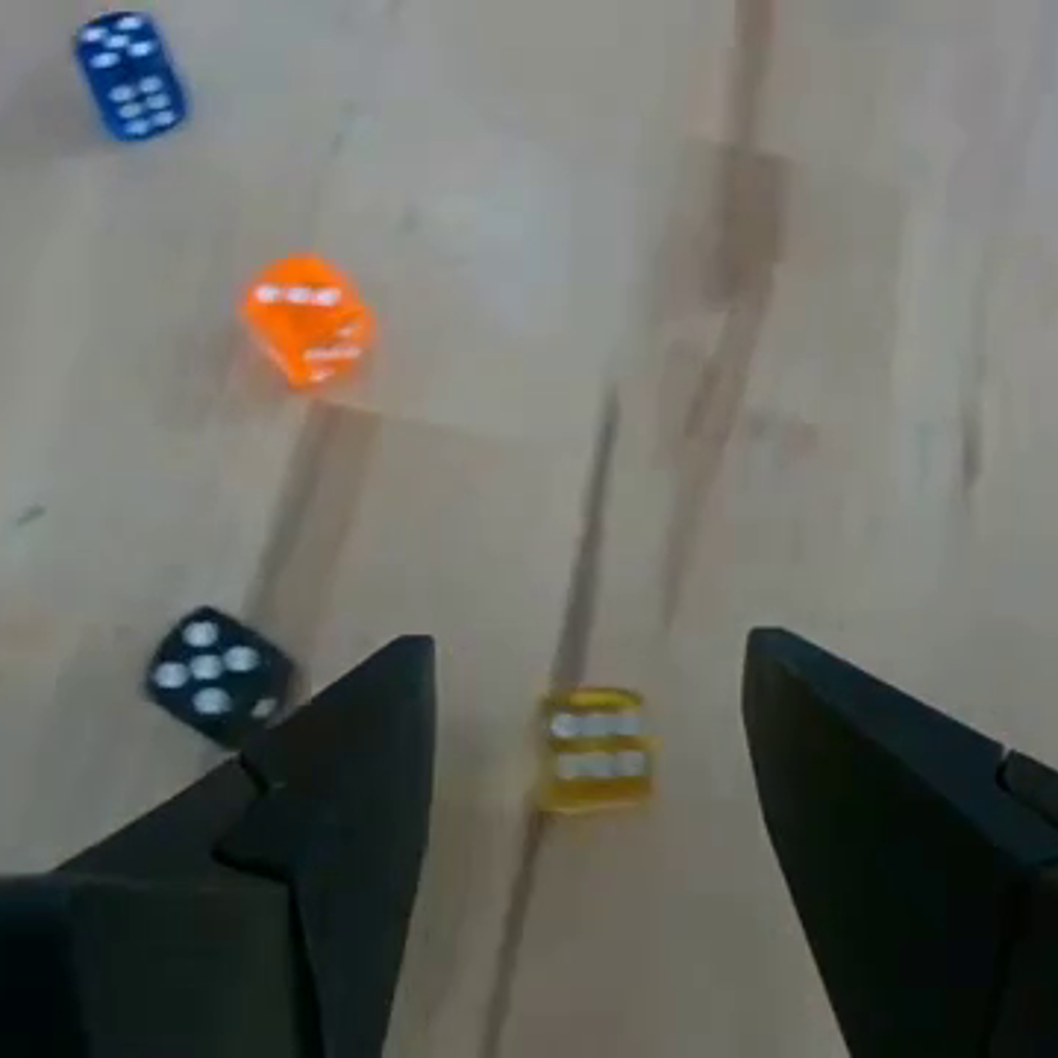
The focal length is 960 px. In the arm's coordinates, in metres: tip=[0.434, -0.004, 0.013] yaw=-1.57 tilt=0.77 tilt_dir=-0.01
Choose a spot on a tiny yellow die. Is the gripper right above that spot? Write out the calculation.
Tiny yellow die: pixel (598, 747)
Going straight down, the gripper lands at: (598, 713)
Error right in the picture ~ -0.001 m
Error up in the picture ~ -0.004 m
Picture right, in the arm's axes = (cos(yaw), sin(yaw)) = (cos(-1.57), sin(-1.57)) = (0.001, -1.000)
Picture up, in the arm's axes = (-sin(yaw), cos(yaw)) = (1.000, 0.001)
Move = error right * picture right + error up * picture up = -0.001 * (0.001, -1.000) + (-0.004) * (1.000, 0.001) = (-0.004, 0.001) m
Goal = tip + move = (0.434, -0.004) + (-0.004, 0.001) = (0.430, -0.003) m
Length of the move = sqrt((-0.004)**2 + 0.001**2) = 0.004 m
Lined up (within 0.02 m)? 0.004 < 0.02, so yes
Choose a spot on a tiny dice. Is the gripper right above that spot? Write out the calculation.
Tiny dice: pixel (218, 677)
Going straight down, the gripper lands at: (598, 713)
Error right in the picture ~ -0.047 m
Error up in the picture ~ 0.003 m
Picture right, in the arm's axes = (cos(yaw), sin(yaw)) = (cos(-1.57), sin(-1.57)) = (0.001, -1.000)
Picture up, in the arm's axes = (-sin(yaw), cos(yaw)) = (1.000, 0.001)
Move = error right * picture right + error up * picture up = -0.047 * (0.001, -1.000) + 0.003 * (1.000, 0.001) = (0.003, 0.047) m
Goal = tip + move = (0.434, -0.004) + (0.003, 0.047) = (0.437, 0.043) m
Length of the move = sqrt(0.003**2 + 0.047**2) = 0.047 m
Lined up (within 0.02 m)? 0.047 >= 0.02, so no
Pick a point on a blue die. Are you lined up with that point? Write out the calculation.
Blue die: pixel (121, 54)
Going straight down, the gripper lands at: (598, 713)
Error right in the picture ~ -0.073 m
Error up in the picture ~ 0.101 m
Picture right, in the arm's axes = (cos(yaw), sin(yaw)) = (cos(-1.57), sin(-1.57)) = (0.001, -1.000)
Picture up, in the arm's axes = (-sin(yaw), cos(yaw)) = (1.000, 0.001)
Move = error right * picture right + error up * picture up = -0.073 * (0.001, -1.000) + 0.101 * (1.000, 0.001) = (0.101, 0.073) m
Goal = tip + move = (0.434, -0.004) + (0.101, 0.073) = (0.535, 0.069) m
Length of the move = sqrt(0.101**2 + 0.073**2) = 0.125 m
Lined up (within 0.02 m)? 0.125 >= 0.02, so no
